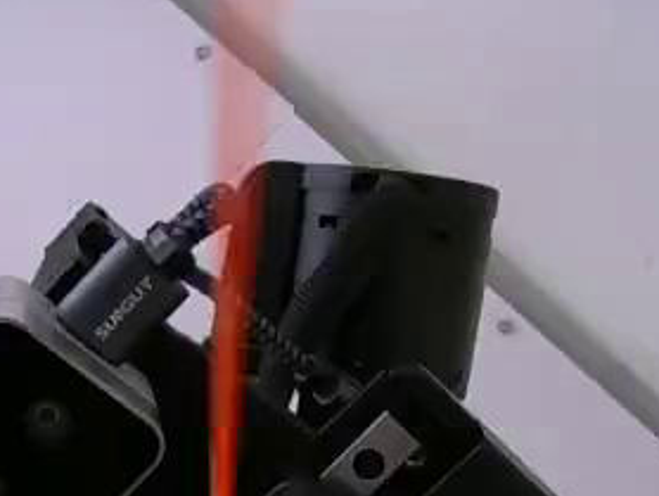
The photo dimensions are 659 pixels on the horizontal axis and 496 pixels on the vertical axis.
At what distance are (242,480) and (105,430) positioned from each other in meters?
0.035

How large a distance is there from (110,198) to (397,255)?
725mm

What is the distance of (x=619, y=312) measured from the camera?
871mm

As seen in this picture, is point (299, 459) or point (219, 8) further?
point (219, 8)

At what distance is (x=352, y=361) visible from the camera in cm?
23.6

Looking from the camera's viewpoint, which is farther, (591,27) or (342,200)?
(591,27)

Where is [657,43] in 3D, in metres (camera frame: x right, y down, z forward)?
(0.197, -0.122, 0.609)

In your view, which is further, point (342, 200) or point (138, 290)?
point (342, 200)

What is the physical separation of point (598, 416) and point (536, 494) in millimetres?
802

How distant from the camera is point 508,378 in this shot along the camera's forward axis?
92.8 centimetres

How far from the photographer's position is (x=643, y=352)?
35.11 inches

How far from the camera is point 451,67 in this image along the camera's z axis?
2.588 feet

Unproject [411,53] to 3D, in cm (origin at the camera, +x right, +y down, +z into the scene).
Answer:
(6.6, -16.1, 81.9)

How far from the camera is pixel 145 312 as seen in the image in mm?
164

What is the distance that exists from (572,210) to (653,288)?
9.2 centimetres

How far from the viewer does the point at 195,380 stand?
0.579 feet

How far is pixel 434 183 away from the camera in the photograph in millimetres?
237
